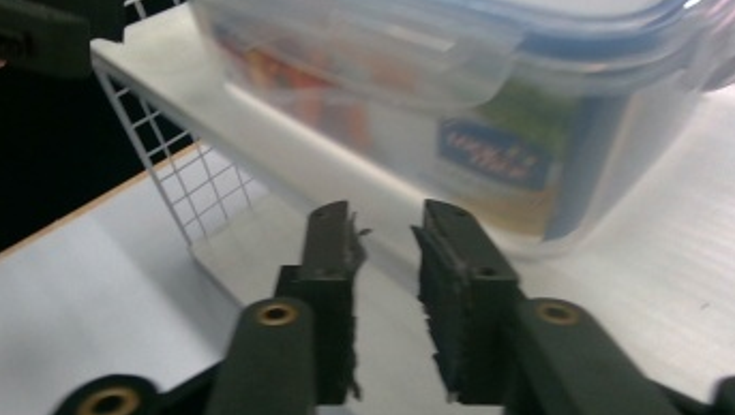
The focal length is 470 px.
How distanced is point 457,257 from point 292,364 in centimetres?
3.5

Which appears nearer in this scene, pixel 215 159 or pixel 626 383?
pixel 626 383

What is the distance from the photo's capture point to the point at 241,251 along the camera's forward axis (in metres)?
0.395

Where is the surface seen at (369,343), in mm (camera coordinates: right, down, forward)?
(1, 95, 322)

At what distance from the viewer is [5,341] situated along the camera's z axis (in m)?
0.368

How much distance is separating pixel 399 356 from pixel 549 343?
0.263 meters

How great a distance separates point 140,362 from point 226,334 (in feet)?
0.221

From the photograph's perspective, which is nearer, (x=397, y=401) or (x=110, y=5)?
(x=110, y=5)

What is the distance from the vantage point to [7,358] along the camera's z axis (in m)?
0.356

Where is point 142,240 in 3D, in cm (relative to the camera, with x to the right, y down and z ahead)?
(-21.7, 3.2, 43.7)

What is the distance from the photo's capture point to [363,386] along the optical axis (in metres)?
0.301

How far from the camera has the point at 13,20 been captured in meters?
0.165

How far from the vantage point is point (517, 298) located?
0.076m

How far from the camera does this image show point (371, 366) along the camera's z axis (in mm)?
309

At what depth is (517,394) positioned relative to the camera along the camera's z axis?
0.227 ft

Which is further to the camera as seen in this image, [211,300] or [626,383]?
[211,300]

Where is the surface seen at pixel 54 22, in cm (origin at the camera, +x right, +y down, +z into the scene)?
(-11.6, -6.9, 16.7)

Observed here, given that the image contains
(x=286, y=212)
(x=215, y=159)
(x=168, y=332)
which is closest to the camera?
(x=168, y=332)

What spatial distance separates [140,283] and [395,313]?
0.755ft

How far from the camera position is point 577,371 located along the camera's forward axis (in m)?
0.057

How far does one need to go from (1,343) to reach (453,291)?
1.445 ft

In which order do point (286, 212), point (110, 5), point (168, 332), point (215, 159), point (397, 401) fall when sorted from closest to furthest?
point (110, 5) → point (397, 401) → point (168, 332) → point (286, 212) → point (215, 159)
